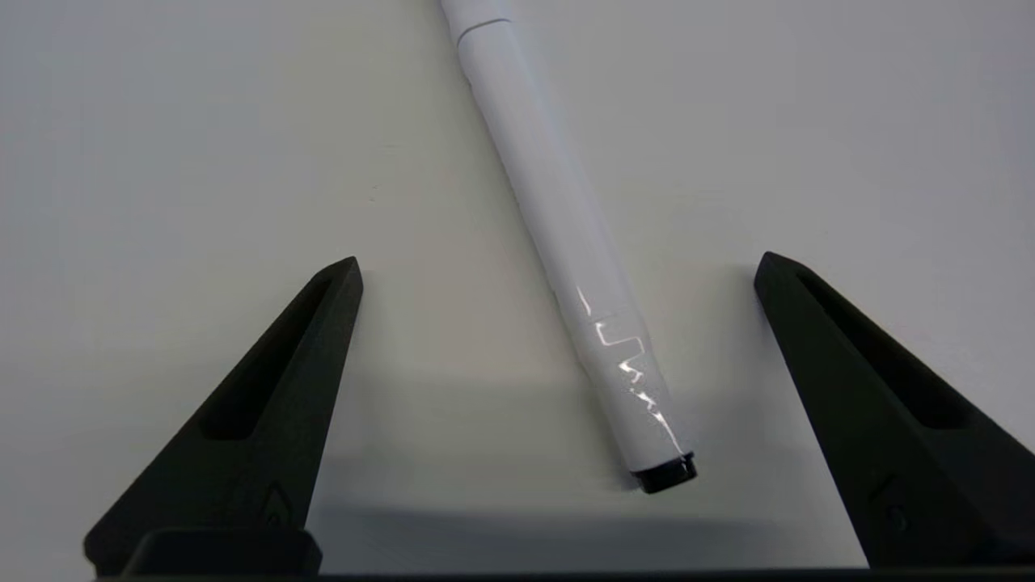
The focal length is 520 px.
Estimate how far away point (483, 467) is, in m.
0.121
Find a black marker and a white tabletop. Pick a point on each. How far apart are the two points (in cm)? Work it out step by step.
Black marker: at (566, 234), depth ~ 13.0 cm
White tabletop: at (162, 162), depth ~ 14.5 cm
Gap in the image plane ~ 11.4 cm
Depth gap = 14.5 - 13.0 = 1.5 cm
Straight-line distance = sqrt(gap in the image plane**2 + depth gap**2) = sqrt(11.4**2 + 1.5**2) = 11.5 cm
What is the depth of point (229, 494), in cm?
6.5
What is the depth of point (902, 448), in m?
0.074
